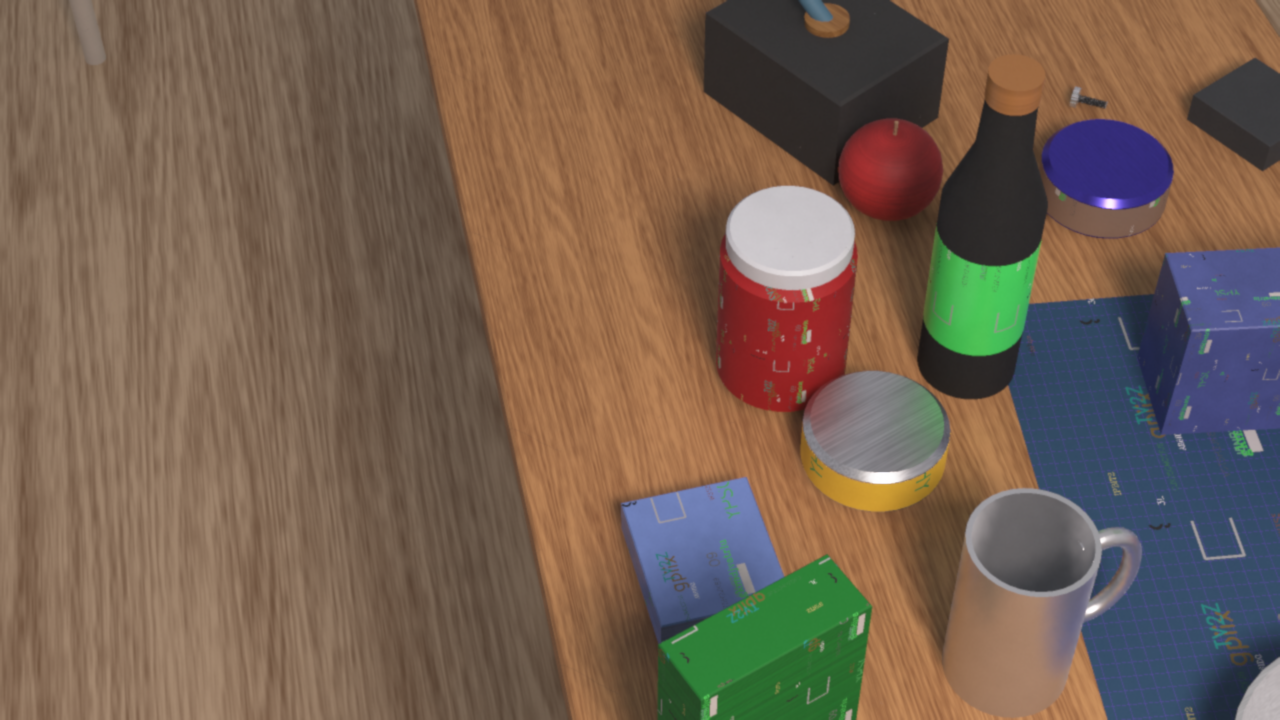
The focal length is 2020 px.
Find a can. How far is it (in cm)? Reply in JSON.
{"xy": [874, 441], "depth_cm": 115.7}
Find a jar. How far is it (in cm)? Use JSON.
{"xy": [784, 296], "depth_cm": 113.9}
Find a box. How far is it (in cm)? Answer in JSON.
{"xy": [1243, 112], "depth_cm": 136.0}
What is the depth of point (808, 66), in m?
1.32
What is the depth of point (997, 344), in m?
1.19
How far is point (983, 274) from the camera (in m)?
1.14
